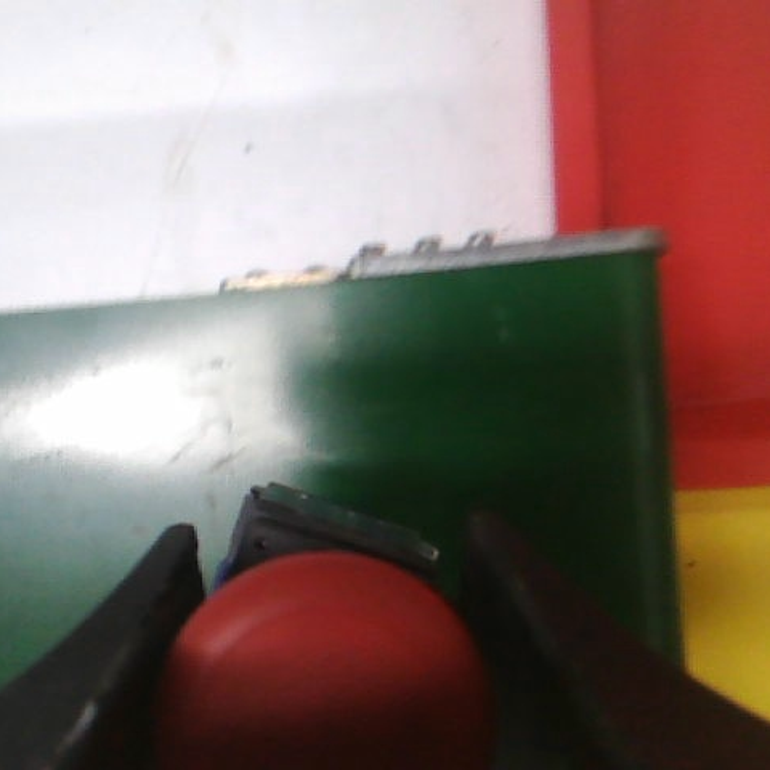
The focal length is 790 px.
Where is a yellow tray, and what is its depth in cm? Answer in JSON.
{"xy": [762, 610], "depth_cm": 25.3}
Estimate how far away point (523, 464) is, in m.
0.194
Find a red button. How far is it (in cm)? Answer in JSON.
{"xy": [321, 658], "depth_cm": 8.2}
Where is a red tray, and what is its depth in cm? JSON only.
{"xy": [730, 210], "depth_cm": 26.0}
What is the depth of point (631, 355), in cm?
19.4
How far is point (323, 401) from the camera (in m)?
0.197
